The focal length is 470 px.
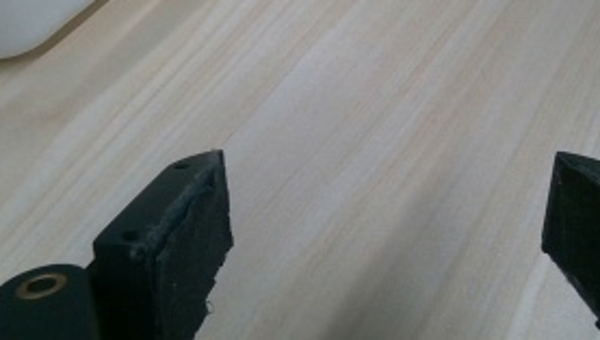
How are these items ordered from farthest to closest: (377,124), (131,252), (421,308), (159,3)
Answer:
1. (159,3)
2. (377,124)
3. (421,308)
4. (131,252)

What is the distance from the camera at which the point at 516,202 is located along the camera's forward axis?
0.152 m

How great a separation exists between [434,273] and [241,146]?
76mm

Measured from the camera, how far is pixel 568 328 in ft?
0.445

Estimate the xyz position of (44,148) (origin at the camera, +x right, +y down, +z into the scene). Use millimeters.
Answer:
(-84, -7, 164)

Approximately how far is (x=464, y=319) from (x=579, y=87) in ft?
0.329

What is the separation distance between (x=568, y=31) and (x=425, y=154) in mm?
86

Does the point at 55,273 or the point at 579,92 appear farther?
the point at 579,92

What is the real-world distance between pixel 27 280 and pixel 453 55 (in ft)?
0.510

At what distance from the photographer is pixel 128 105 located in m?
0.170

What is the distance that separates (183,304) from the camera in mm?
77

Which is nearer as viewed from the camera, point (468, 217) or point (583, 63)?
point (468, 217)

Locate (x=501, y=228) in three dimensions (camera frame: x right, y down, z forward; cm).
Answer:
(6.6, 1.9, 14.8)

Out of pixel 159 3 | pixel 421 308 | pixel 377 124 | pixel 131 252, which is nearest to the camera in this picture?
pixel 131 252

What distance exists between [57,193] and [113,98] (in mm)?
37

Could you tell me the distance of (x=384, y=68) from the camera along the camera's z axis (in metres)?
0.173

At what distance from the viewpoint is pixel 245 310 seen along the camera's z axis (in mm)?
141

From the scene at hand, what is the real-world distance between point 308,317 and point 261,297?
0.015 m

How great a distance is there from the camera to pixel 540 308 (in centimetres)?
13.8

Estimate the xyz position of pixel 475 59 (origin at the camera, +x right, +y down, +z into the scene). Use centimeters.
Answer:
(6.8, -4.3, 17.4)

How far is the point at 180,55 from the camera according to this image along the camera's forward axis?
0.178 metres

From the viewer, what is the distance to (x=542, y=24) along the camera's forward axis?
0.592ft

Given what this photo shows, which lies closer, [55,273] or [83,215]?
[55,273]
